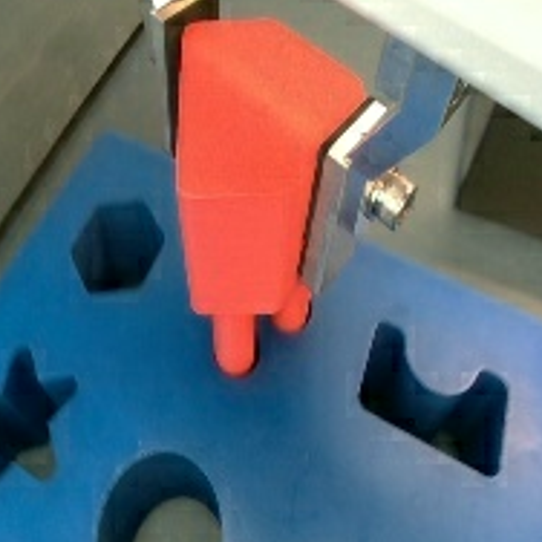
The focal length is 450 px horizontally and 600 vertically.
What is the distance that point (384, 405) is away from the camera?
20.5cm

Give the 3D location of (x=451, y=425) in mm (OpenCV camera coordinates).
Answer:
(76, 50, 200)

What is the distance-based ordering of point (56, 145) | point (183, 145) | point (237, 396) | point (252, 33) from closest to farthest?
point (183, 145) < point (252, 33) < point (237, 396) < point (56, 145)

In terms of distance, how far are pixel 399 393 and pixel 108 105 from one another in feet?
0.782

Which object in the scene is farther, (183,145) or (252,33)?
(252,33)

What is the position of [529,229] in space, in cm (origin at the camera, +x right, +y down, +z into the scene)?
(13.9, -1.7, 26.0)

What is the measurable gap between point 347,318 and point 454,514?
6.3 cm

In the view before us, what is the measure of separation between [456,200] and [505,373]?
0.113 meters

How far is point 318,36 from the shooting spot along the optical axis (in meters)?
0.355

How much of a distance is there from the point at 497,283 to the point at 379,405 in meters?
0.096

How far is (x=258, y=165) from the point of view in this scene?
113mm

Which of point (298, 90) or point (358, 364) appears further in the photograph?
point (358, 364)

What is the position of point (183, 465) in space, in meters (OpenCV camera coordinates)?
(-0.033, 0.055, 0.165)

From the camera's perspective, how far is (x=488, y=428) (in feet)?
0.597

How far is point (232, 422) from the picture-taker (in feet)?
0.539

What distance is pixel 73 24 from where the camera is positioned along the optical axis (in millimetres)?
298

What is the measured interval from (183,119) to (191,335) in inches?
3.01

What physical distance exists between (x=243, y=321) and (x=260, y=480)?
42mm

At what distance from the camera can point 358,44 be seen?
35.0 centimetres

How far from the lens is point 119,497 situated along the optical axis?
15.8 centimetres

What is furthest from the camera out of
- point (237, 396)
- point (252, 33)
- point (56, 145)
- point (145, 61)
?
point (145, 61)

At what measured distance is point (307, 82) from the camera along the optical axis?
128mm

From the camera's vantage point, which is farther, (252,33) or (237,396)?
(237,396)
